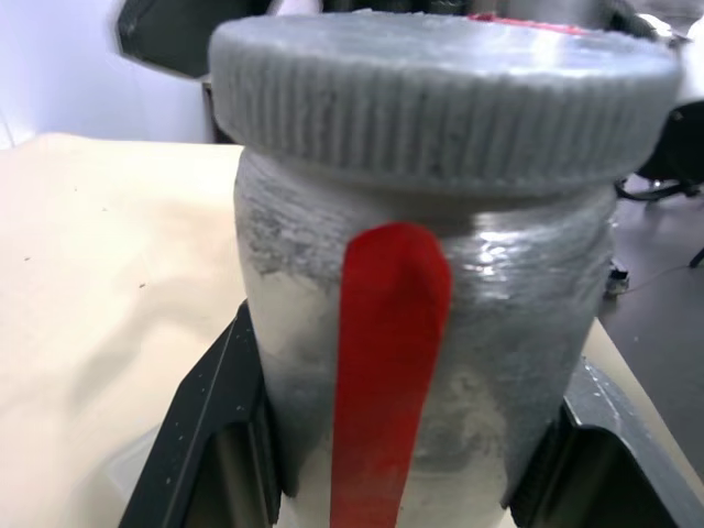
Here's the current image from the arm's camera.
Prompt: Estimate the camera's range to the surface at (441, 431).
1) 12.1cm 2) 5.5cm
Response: 2) 5.5cm

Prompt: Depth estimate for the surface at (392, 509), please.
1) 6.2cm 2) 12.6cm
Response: 1) 6.2cm

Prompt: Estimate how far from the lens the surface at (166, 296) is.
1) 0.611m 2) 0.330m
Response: 2) 0.330m

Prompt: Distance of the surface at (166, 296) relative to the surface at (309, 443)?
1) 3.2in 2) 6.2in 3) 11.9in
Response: 3) 11.9in

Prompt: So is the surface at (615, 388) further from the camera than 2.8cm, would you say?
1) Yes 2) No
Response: 1) Yes

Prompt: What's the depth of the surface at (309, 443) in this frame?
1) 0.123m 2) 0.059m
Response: 2) 0.059m

